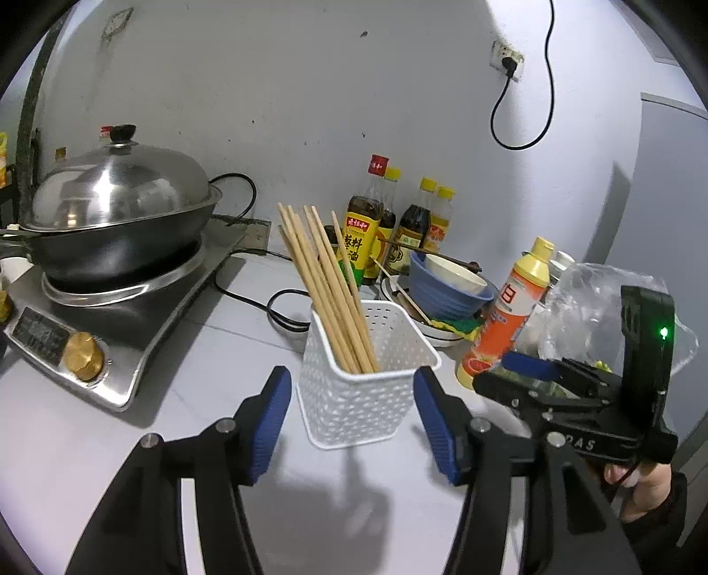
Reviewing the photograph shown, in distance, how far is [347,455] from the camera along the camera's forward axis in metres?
0.24

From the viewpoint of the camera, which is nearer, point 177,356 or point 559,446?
point 559,446

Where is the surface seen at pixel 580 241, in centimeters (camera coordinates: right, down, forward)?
(74.3, -19.6, 62.9)

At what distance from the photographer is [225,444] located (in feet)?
0.22

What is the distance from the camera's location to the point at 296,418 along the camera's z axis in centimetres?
26.9

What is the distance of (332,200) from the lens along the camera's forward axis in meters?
0.55

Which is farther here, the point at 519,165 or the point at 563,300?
the point at 519,165

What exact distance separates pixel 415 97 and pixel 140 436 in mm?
701

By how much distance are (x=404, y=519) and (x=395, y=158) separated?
597 millimetres

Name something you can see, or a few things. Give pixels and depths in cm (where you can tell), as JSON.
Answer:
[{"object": "white perforated basket", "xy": [359, 389], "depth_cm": 19.9}, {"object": "lidded wok", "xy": [114, 213]}, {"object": "induction cooker", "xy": [88, 336]}, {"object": "orange squeeze bottle", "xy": [514, 310], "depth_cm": 29.7}, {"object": "spoon", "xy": [412, 305]}]

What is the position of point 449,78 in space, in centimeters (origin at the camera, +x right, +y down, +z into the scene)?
(21.4, -48.0, 40.8)

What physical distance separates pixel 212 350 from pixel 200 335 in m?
0.04

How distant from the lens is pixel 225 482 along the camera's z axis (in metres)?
0.05

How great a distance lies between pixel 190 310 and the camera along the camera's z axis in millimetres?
363

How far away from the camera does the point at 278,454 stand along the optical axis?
8.86 inches

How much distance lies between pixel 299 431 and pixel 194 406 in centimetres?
11.6

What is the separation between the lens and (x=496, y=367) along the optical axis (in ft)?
1.12

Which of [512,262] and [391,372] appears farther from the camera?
[512,262]
